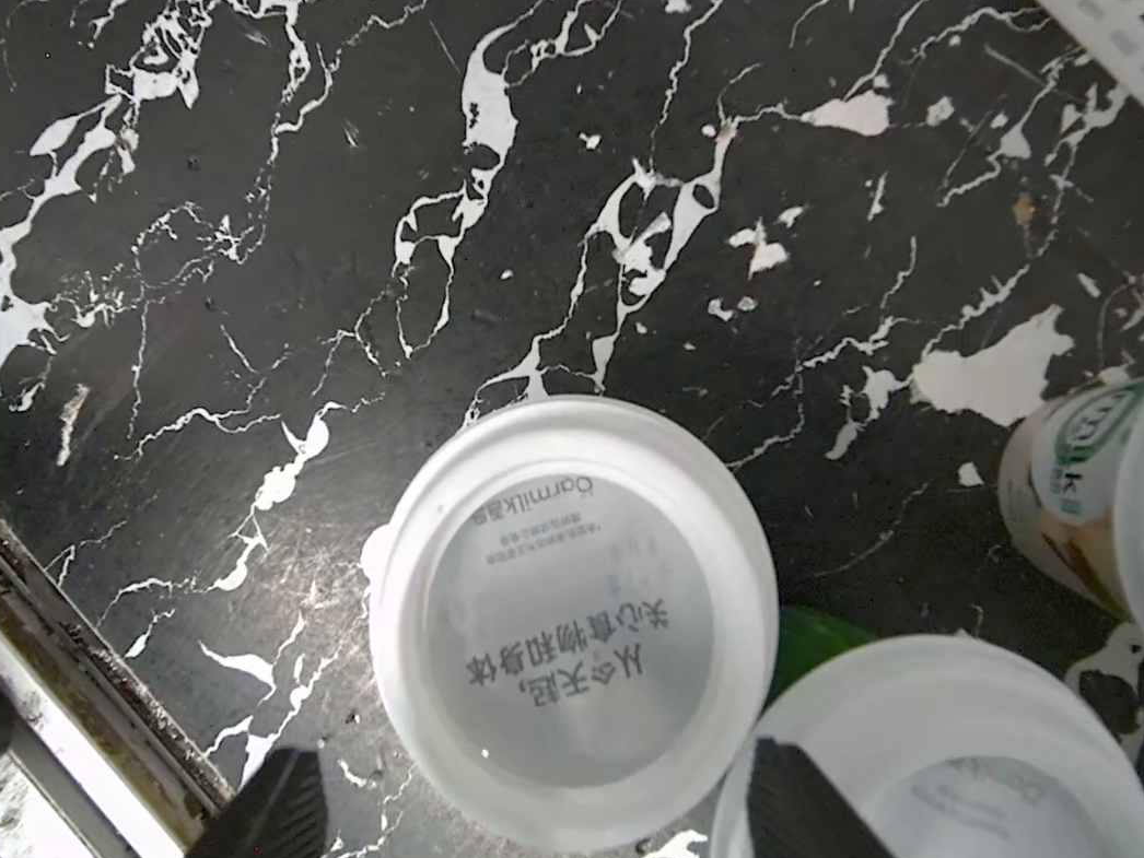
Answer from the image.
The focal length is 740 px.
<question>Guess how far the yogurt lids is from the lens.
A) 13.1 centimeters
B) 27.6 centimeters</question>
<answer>A) 13.1 centimeters</answer>
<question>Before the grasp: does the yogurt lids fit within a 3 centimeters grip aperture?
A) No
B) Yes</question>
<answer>A) No</answer>
